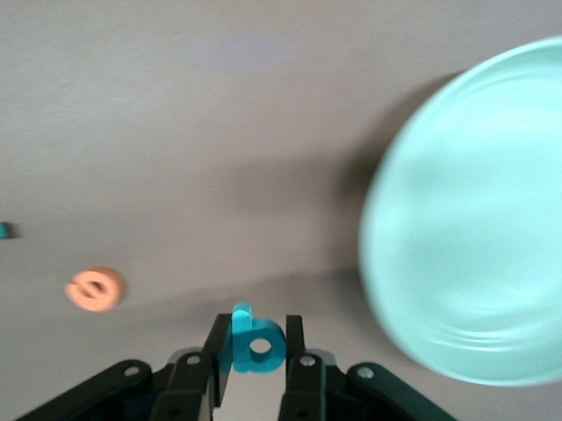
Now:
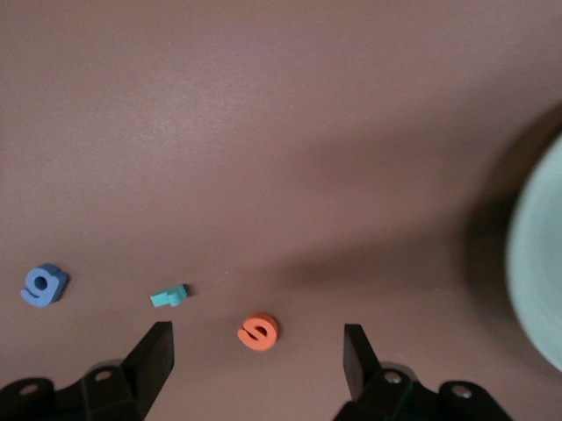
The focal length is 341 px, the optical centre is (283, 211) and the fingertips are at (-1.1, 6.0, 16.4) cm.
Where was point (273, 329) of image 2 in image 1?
[114, 288]
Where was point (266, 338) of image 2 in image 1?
[104, 296]
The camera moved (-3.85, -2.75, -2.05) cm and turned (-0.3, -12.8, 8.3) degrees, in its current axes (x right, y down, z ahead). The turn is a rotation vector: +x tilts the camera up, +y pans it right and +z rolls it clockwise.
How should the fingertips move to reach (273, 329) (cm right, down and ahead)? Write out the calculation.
In image 1: (114, 288)
Lens distortion: small
Without the rotation = (114, 288) rotated by (0.3, 12.8, -8.3) degrees = (212, 297)
Disparity in x = 212 - 273 = -61 px
Pixels from centre = 212 - 283 = -71 px
Depth = (focal length * move right - pixels from centre * move ahead) / disparity = (341 * (-3.85) - (-71) * (-2.05)) / (-61) = (-1312.85 - 145.55) / (-61) = -1458.4 / (-61) = 23.9 cm
Right of the camera = (x - centre x) * depth / focal length = (273 - 283) * 23.9 / 341 = -0.7 cm
Down from the camera = (y - centre y) * depth / focal length = (329 - 211) * 23.9 / 341 = 8.3 cm
From the fingertips = (right, down, depth) - fingertips = (-0.7, 8.3, 23.9) - (-1.1, 6.0, 16.4) = (0.4, 2.3, 7.5) cm
Is that point where the fingertips would close? no
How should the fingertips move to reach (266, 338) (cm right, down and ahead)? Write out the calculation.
In image 1: (104, 296)
Lens distortion: small
Without the rotation = (104, 296) rotated by (0.3, 12.8, -8.3) degrees = (205, 305)
Disparity in x = 205 - 266 = -61 px
Pixels from centre = 205 - 283 = -78 px
Depth = (focal length * move right - pixels from centre * move ahead) / disparity = (341 * (-3.85) - (-78) * (-2.05)) / (-61) = (-1312.85 - 159.9) / (-61) = -1472.75 / (-61) = 24.1 cm
Right of the camera = (x - centre x) * depth / focal length = (266 - 283) * 24.1 / 341 = -1.2 cm
Down from the camera = (y - centre y) * depth / focal length = (338 - 211) * 24.1 / 341 = 9.0 cm
From the fingertips = (right, down, depth) - fingertips = (-1.2, 9.0, 24.1) - (-1.1, 6.0, 16.4) = (-0.1, 3.0, 7.7) cm
Is that point where the fingertips would close? no
